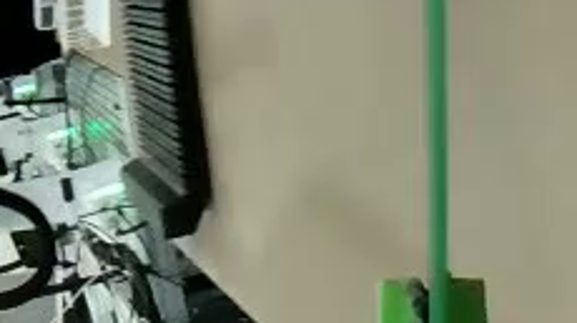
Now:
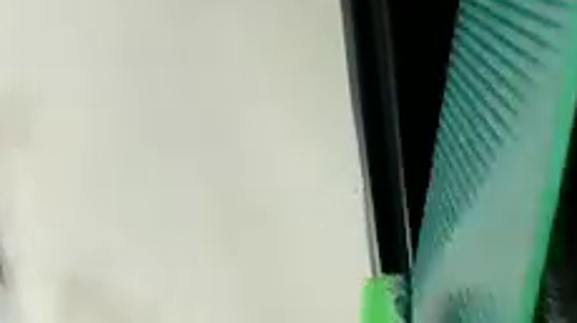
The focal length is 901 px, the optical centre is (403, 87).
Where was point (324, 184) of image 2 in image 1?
out of view
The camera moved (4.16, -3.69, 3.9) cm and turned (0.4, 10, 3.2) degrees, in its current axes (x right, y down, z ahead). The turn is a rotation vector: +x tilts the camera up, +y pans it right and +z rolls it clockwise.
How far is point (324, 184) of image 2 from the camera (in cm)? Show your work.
Same point in image 1: out of view, so can't triangulate
Estimated depth: about 25.6 cm
